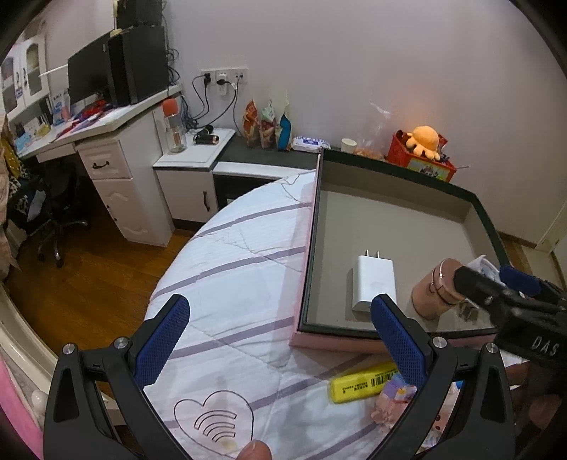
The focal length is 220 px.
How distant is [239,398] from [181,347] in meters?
0.066

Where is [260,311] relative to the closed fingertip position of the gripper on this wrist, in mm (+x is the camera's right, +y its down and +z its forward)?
(-16, 36, 57)

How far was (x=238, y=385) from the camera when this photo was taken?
0.141 meters

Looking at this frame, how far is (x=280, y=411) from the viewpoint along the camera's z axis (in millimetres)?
129

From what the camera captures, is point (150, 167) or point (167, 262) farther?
point (167, 262)

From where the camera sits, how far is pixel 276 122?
93.0 cm

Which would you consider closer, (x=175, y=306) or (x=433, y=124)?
(x=175, y=306)

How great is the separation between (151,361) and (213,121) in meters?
1.232

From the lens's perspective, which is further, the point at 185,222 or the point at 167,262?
the point at 185,222

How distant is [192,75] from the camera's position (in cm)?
86.4

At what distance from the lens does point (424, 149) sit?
80.2 centimetres

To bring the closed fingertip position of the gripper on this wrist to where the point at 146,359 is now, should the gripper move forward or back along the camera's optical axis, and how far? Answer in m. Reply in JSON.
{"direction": "back", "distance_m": 0.070}

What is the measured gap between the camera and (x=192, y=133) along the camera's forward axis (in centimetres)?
103.8

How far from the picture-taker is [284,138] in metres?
0.957

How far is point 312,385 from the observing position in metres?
0.145

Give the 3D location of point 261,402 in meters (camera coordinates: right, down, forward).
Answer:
(-0.013, 0.134, 0.133)

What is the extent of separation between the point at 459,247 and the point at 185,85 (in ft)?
4.289

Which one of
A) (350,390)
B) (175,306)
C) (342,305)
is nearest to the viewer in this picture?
(175,306)

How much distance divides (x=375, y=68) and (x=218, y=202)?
100.7 cm

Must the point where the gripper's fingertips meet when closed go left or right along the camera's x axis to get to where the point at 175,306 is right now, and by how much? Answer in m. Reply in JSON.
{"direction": "left", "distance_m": 0.049}

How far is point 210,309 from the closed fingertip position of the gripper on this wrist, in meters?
0.089

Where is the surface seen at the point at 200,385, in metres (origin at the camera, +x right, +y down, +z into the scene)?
(-0.064, 0.124, 0.137)

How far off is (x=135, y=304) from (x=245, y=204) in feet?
3.189

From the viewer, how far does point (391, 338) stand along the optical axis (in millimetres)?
80

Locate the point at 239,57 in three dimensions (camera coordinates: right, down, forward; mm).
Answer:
(-186, -847, 790)

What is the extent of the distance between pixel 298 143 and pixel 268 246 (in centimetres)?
90.6

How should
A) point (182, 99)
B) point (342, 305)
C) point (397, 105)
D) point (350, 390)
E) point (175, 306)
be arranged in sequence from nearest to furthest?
point (175, 306) < point (350, 390) < point (342, 305) < point (397, 105) < point (182, 99)
